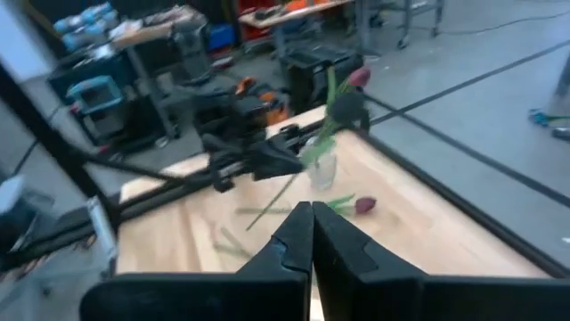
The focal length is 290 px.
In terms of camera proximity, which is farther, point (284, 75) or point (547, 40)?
point (547, 40)

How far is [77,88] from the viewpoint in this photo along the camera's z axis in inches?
88.93

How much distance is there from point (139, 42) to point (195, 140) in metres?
0.948

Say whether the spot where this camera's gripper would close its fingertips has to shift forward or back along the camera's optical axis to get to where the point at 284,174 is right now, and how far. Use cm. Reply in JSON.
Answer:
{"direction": "forward", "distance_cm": 30.9}

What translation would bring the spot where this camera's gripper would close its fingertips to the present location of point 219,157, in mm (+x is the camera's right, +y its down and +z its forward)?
(-103, -26, 290)

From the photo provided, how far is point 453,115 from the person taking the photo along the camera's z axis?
7.723ft

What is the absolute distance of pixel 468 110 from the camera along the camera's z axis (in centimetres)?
236.9

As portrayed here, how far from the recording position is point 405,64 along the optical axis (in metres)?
3.318

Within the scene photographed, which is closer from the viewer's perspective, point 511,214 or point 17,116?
point 17,116

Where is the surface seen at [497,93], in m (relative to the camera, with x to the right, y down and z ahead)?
(1.843, -0.605, 2.486)

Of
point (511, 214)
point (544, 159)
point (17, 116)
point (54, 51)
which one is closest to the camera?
point (17, 116)

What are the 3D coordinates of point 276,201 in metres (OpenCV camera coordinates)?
(-0.025, 0.100, 0.729)

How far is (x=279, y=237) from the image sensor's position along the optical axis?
74 mm

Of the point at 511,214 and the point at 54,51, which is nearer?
the point at 511,214

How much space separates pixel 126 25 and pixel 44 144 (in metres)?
2.653

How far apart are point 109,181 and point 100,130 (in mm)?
492

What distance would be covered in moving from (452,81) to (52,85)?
3.510m

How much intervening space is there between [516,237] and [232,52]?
4249mm

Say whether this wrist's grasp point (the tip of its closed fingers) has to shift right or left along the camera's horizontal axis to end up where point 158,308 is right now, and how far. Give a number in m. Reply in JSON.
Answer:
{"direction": "left", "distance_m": 0.026}

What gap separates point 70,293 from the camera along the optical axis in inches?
64.78

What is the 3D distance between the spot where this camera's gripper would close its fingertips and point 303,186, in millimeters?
648

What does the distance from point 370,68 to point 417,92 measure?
837mm

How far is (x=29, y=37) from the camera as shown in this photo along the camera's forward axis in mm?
4019

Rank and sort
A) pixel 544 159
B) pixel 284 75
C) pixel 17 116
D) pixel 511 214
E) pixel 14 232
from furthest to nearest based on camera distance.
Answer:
pixel 284 75, pixel 544 159, pixel 511 214, pixel 14 232, pixel 17 116

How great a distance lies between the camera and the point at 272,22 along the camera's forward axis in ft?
9.645

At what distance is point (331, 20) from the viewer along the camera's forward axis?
4.749 meters

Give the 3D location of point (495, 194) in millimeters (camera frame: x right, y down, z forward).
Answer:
(1216, 188, 1655)
